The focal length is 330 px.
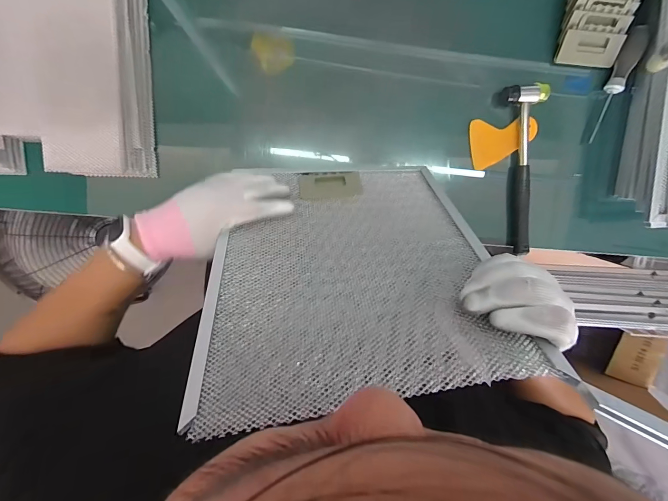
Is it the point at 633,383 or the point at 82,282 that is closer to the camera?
the point at 82,282

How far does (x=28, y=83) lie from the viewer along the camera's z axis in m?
0.423

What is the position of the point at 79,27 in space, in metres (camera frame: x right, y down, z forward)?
(-0.317, -0.278, 0.411)

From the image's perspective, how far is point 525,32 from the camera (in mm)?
587

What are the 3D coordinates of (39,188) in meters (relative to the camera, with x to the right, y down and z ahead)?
(-0.437, -0.092, 0.489)

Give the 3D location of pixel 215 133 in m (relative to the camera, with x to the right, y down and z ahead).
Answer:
(-0.365, -0.359, 1.013)

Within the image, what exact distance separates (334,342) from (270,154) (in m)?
0.953

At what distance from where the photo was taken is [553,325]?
22.8 centimetres

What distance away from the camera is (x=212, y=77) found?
37.09 inches

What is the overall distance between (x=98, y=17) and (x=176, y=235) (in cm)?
29.7

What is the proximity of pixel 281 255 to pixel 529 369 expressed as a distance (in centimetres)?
24.9

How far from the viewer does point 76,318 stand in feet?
1.114

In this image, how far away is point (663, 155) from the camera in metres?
0.440

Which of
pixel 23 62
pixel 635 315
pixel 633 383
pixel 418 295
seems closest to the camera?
pixel 418 295

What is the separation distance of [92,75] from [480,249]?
52.0 cm

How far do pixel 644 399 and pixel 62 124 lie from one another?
1.434 metres

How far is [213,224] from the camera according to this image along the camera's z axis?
37.6cm

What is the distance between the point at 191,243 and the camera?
367 millimetres

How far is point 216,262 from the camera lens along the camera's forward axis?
351 millimetres

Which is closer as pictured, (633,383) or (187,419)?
(187,419)

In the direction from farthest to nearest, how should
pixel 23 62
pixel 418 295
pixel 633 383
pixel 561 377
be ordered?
1. pixel 633 383
2. pixel 23 62
3. pixel 418 295
4. pixel 561 377

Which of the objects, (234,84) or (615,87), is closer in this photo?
(615,87)

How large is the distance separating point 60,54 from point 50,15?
0.043m
